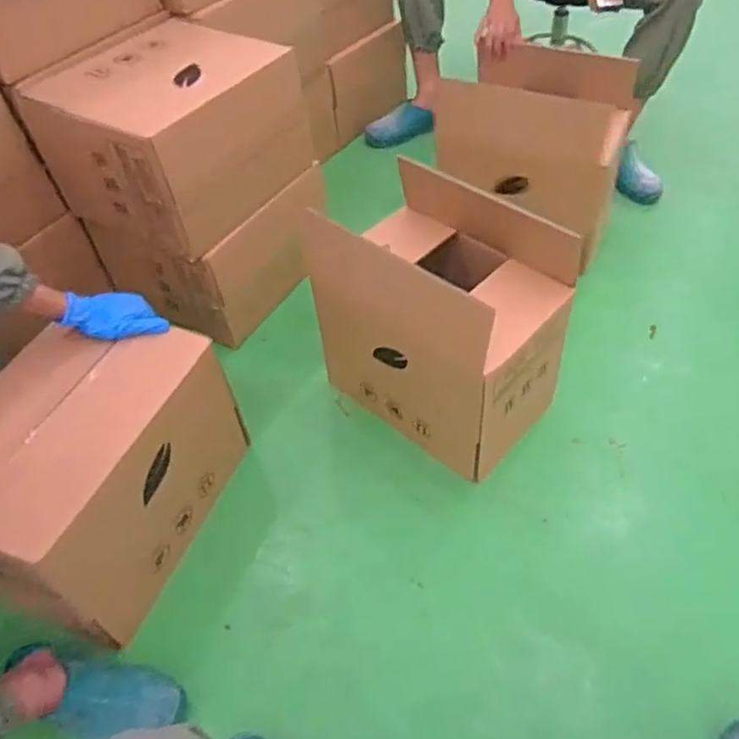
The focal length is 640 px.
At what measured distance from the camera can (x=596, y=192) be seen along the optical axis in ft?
4.422

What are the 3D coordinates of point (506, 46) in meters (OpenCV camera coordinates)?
(0.305, -0.716, 1.322)

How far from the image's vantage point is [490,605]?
1002mm

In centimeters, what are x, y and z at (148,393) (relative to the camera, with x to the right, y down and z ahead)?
(-31.0, 2.8, 97.8)

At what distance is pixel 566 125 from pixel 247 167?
702mm

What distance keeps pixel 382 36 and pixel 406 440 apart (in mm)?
1237

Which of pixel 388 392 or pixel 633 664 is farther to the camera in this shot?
pixel 388 392

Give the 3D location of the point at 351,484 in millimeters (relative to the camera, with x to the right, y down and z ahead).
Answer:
(-22, 191, 1137)

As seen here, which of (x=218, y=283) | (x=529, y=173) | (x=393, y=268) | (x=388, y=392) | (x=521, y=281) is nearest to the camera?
(x=393, y=268)

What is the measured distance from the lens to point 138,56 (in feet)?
3.861

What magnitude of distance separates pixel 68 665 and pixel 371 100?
5.090 feet

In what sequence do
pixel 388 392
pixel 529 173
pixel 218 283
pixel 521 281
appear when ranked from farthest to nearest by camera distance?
pixel 529 173 > pixel 218 283 > pixel 388 392 > pixel 521 281

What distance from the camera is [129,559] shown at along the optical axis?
962 millimetres

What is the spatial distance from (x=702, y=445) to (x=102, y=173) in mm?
1236

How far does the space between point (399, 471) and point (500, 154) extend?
2.676 ft

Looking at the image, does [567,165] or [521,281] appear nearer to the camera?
[521,281]

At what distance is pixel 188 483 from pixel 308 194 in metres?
0.638

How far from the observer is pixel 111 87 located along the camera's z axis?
1.127 metres

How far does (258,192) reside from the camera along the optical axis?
1.249m

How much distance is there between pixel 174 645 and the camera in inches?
39.17

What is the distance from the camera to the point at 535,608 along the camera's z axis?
99.2 cm

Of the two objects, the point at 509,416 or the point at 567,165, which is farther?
the point at 567,165

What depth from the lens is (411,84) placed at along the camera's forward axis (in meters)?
1.926
